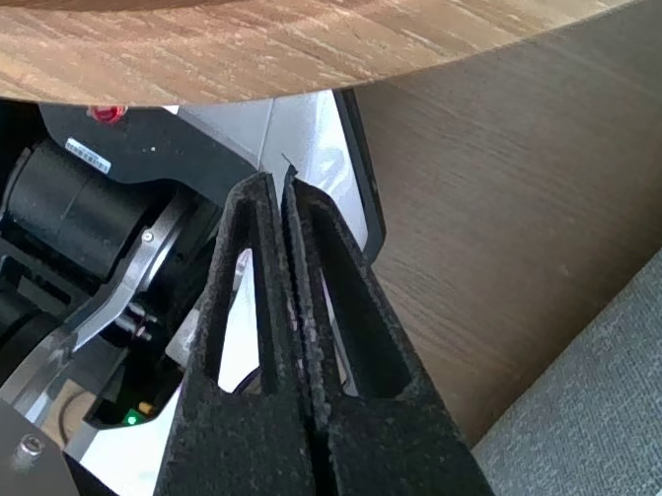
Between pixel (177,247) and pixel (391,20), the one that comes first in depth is pixel (391,20).
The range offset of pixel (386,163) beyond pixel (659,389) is 23.7 cm.
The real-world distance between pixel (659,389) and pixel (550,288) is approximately 27.0 cm.
